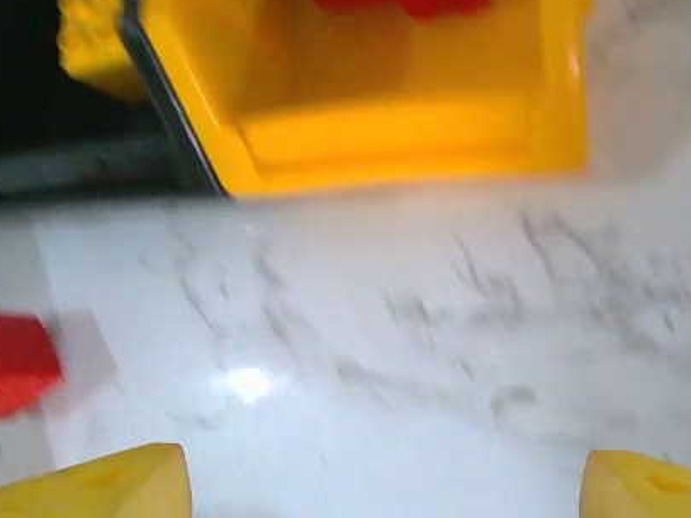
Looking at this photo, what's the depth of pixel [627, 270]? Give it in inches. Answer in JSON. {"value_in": 8.2}
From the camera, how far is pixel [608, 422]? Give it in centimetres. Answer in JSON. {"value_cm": 20.4}
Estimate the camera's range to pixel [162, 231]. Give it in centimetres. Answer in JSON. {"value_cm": 28.0}
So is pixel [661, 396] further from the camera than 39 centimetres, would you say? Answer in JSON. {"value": false}
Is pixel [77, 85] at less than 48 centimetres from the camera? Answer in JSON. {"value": true}
